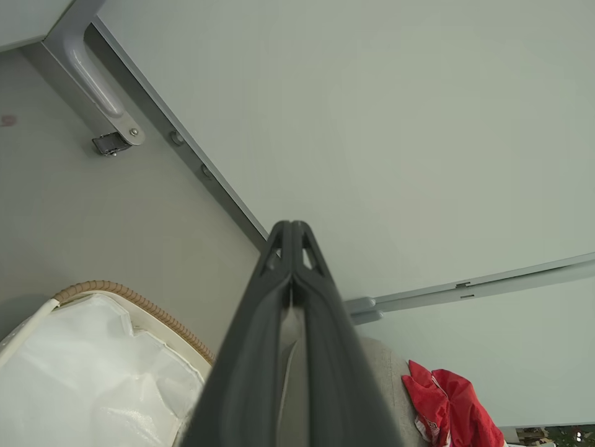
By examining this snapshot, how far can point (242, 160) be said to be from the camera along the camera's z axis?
0.677 m

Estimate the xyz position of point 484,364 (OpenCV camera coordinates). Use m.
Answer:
(0.652, 0.489, 1.072)

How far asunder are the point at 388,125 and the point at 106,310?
0.551m

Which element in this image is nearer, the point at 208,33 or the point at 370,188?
the point at 208,33

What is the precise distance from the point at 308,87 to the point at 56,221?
48.2 cm

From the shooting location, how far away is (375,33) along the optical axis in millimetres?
477

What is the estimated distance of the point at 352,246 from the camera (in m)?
0.800

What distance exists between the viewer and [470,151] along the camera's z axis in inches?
23.03

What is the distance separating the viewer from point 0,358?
0.752 ft

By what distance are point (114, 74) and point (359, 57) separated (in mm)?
514

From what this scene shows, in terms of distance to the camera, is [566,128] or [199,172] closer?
[566,128]

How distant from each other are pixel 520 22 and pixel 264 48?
0.398m

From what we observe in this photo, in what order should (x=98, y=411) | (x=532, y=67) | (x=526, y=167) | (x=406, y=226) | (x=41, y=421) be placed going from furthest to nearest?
(x=406, y=226), (x=526, y=167), (x=532, y=67), (x=98, y=411), (x=41, y=421)

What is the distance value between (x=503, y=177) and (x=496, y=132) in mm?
106

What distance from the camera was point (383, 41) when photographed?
1.583ft

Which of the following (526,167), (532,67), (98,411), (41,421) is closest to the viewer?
(41,421)

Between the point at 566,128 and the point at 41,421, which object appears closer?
the point at 41,421

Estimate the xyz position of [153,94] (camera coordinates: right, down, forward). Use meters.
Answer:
(-0.300, -0.271, 0.602)

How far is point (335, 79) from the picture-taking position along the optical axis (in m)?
0.534

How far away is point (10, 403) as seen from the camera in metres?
0.293

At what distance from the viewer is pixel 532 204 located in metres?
0.637

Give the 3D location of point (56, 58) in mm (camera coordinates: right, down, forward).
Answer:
(-379, -261, 434)

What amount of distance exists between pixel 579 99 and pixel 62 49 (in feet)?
2.717
